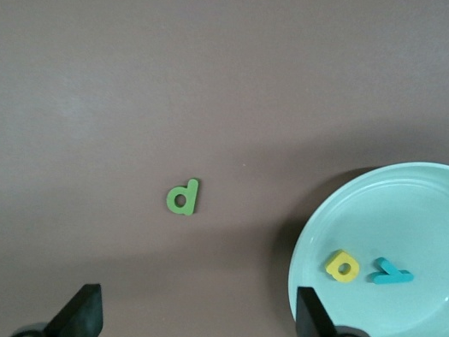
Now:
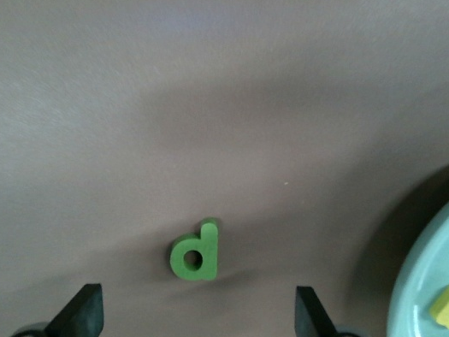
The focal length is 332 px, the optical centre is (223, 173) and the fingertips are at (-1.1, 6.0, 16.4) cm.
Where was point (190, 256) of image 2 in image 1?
[179, 197]
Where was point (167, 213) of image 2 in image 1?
[170, 169]
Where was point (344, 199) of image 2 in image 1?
[277, 182]
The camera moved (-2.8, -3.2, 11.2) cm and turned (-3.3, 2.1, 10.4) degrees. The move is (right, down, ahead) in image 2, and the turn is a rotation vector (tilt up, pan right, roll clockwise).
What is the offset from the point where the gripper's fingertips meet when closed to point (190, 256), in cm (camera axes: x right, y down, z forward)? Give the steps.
In image 1: (179, 197)
Lens distortion: small
With the camera's turn undone = (179, 197) rotated by (3.3, -2.1, -10.4) degrees = (170, 187)
Parallax in y = 187 - 256 = -69 px
Pixels from centre = 187 - 173 = 14 px
Depth = (focal length × move down - pixels from centre × move ahead) / parallax = (332 × (-3.2) - 14 × 11.2) / (-69) = (-1062.4 - 156.8) / (-69) = -1219.2 / (-69) = 17.7 cm
Right of the camera = (x - centre x) × depth / focal length = (190 - 223) × 17.7 / 332 = -1.8 cm
Down from the camera = (y - centre y) × depth / focal length = (256 - 173) × 17.7 / 332 = 4.4 cm
Offset = (right, down, depth) - fingertips = (-1.8, 4.4, 17.7) - (-1.1, 6.0, 16.4) = (-0.7, -1.6, 1.3) cm
Would closing now pinch that exact spot? maybe
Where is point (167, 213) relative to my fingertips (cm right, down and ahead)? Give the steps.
In image 1: (170, 169)
Lens distortion: small
With the camera's turn undone = (170, 169) rotated by (3.3, -2.1, -10.4) degrees = (156, 161)
Parallax in y = 161 - 213 = -52 px
Pixels from centre = 161 - 173 = -12 px
Depth = (focal length × move down - pixels from centre × move ahead) / parallax = (332 × (-3.2) - (-12) × 11.2) / (-52) = (-1062.4 - (-134.4)) / (-52) = -928 / (-52) = 17.8 cm
Right of the camera = (x - centre x) × depth / focal length = (167 - 223) × 17.8 / 332 = -3.0 cm
Down from the camera = (y - centre y) × depth / focal length = (213 - 173) × 17.8 / 332 = 2.1 cm
Offset = (right, down, depth) - fingertips = (-3.0, 2.1, 17.8) - (-1.1, 6.0, 16.4) = (-1.9, -3.9, 1.4) cm
Would closing now pinch that exact spot? no
